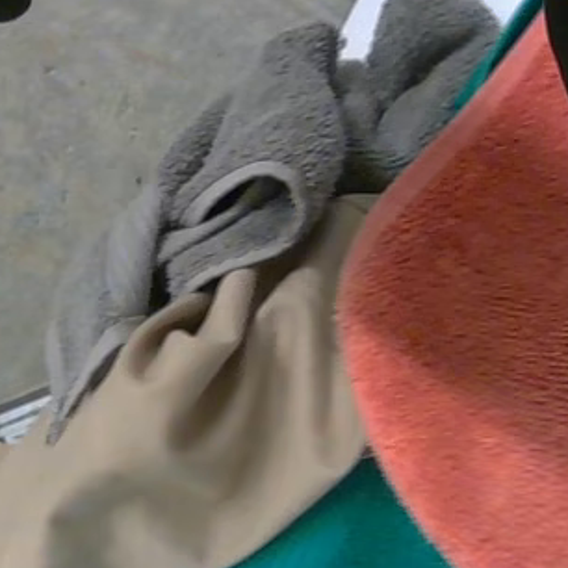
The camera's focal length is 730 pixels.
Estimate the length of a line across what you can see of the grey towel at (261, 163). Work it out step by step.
True span ≈ 26.4 cm
Opposite edges: (50, 325), (477, 0)
Span in pixels = √((477 - 50)² + (325 - 0)²) = 537 px
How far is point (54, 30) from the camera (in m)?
0.609
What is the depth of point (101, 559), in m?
0.249
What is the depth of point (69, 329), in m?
0.334
